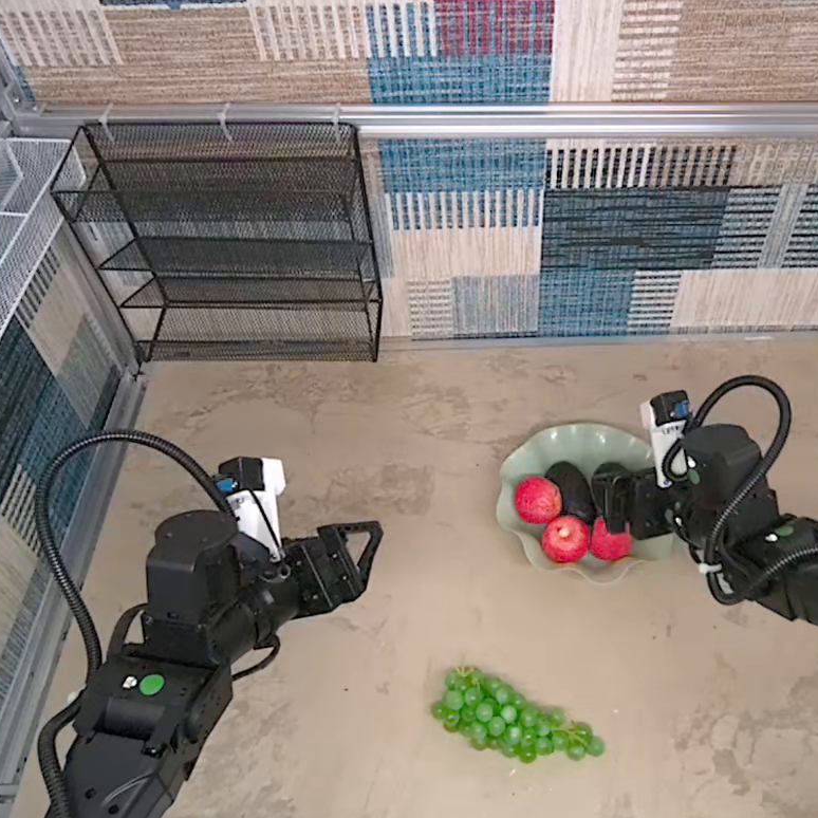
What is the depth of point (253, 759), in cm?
85.2
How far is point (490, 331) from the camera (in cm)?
126.2
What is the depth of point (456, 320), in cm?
124.2
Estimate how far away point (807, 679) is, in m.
0.903
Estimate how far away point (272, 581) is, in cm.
65.3
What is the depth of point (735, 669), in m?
0.897
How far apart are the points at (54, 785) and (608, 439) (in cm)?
72.6
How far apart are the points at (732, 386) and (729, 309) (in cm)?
51.6
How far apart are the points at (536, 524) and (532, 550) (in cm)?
3.8
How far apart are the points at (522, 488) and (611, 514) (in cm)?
17.4
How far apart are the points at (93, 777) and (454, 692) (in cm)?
40.6
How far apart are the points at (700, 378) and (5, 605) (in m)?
0.959
